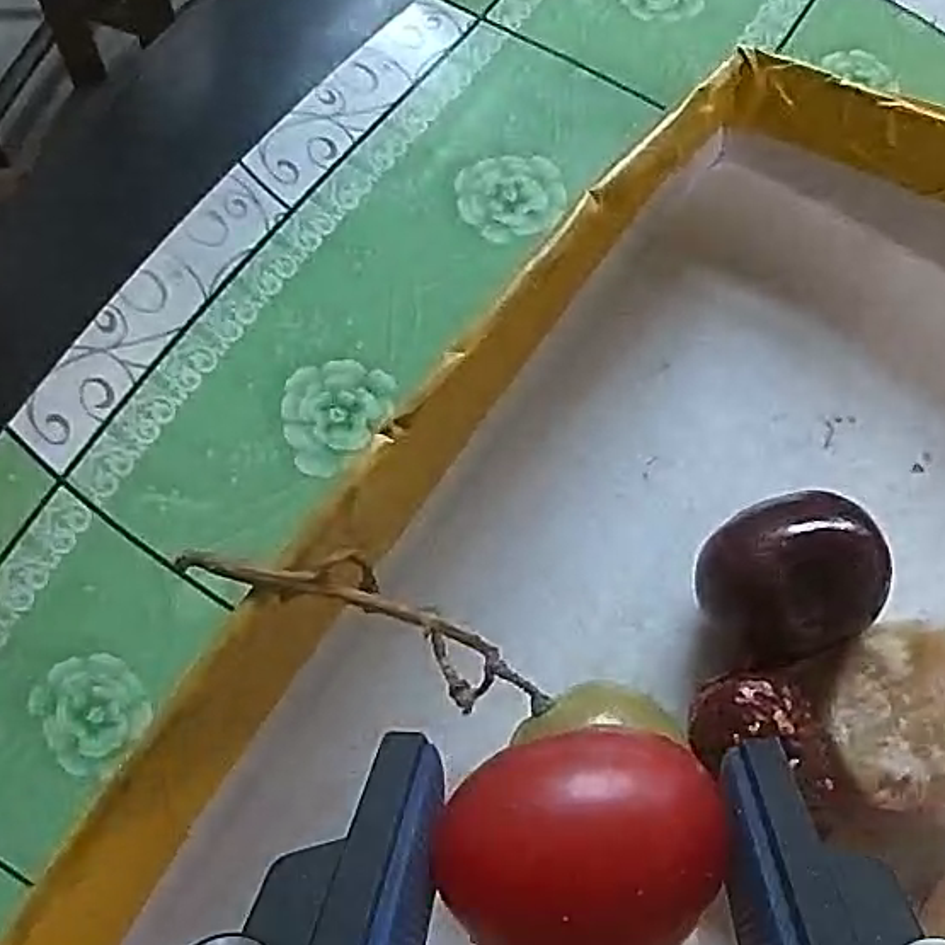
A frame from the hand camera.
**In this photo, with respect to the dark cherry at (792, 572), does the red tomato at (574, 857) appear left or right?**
left

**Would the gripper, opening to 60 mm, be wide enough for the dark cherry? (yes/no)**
yes

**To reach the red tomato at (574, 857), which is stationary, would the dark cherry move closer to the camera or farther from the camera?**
closer

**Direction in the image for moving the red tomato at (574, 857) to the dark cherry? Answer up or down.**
up

